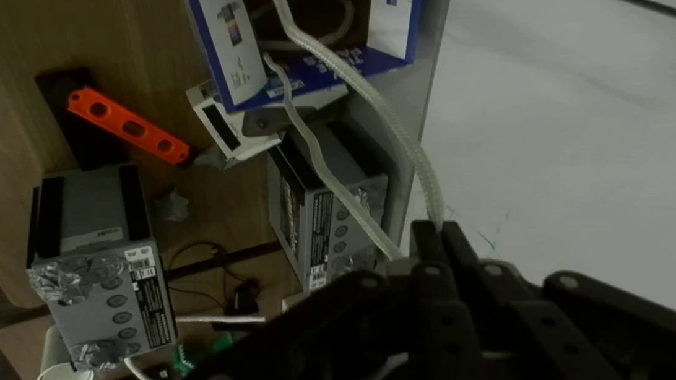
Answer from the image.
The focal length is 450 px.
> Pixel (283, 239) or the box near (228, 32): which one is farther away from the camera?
Pixel (283, 239).
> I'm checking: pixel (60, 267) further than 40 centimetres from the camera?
Yes.
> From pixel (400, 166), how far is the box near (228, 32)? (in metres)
0.356 metres.
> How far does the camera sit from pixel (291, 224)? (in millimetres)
777 millimetres.
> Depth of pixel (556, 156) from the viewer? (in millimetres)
446 millimetres.
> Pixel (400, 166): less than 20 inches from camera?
No.
